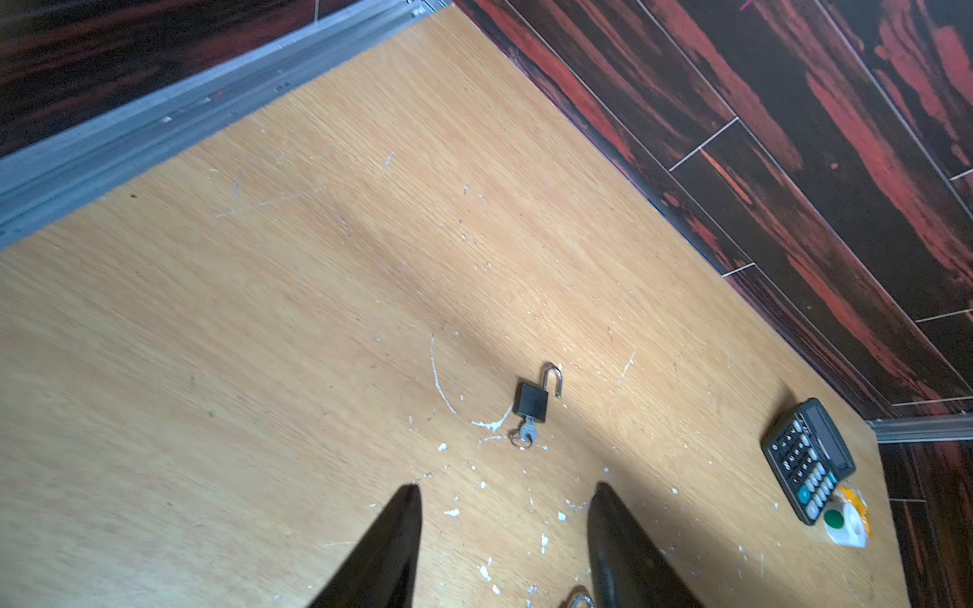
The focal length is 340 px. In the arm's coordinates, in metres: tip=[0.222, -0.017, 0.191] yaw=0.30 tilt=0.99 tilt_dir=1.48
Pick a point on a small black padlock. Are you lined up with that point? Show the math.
Small black padlock: pixel (532, 395)
Going straight down, the gripper lands at: (367, 487)
Error right in the picture ≈ 0.138 m
Error up in the picture ≈ 0.069 m
Picture right, in the arm's axes = (cos(yaw), sin(yaw)) = (cos(0.30), sin(0.30)) = (0.955, 0.296)
Picture up, in the arm's axes = (-sin(yaw), cos(yaw)) = (-0.296, 0.955)
Move = error right × picture right + error up × picture up = 0.138 × (0.955, 0.296) + 0.069 × (-0.296, 0.955) = (0.111, 0.107) m
Goal = tip + move = (0.222, -0.017) + (0.111, 0.107) = (0.333, 0.090) m
Length of the move = √(0.111² + 0.107²) = 0.154 m
Lined up (within 0.02 m)? 0.154 ≥ 0.02, so no
